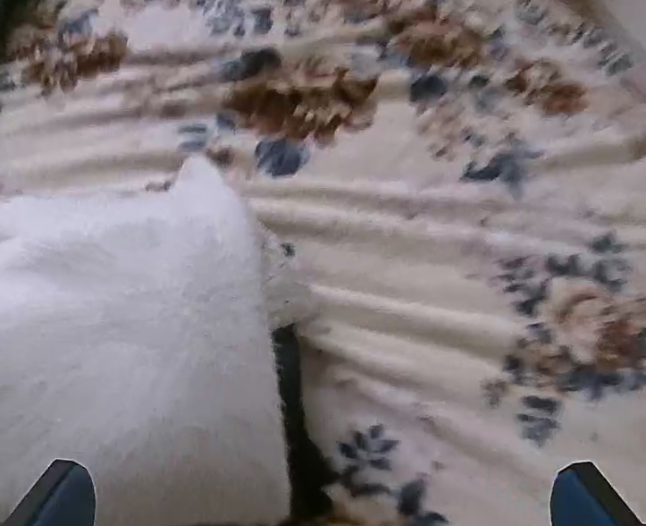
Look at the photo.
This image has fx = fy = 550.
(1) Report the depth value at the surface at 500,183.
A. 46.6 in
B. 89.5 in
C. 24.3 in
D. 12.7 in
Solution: C.
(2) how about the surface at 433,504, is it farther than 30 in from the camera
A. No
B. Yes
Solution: A.
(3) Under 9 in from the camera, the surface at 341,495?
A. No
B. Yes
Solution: A.
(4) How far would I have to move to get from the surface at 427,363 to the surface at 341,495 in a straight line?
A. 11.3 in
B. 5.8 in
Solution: B.
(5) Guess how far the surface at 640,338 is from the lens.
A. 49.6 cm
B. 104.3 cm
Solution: A.
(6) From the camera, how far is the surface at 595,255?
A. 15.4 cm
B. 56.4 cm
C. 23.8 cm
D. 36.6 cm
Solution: B.
